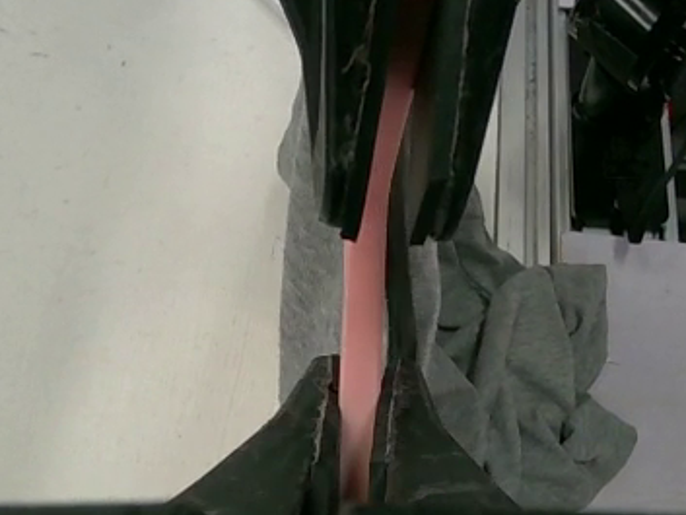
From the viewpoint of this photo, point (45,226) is 57 cm away.
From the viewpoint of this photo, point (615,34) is 47 cm away.
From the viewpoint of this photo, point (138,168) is 59 cm away.
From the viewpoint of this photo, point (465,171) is 9 cm away.
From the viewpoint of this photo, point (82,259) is 56 cm away.
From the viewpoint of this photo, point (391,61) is 9 cm away.
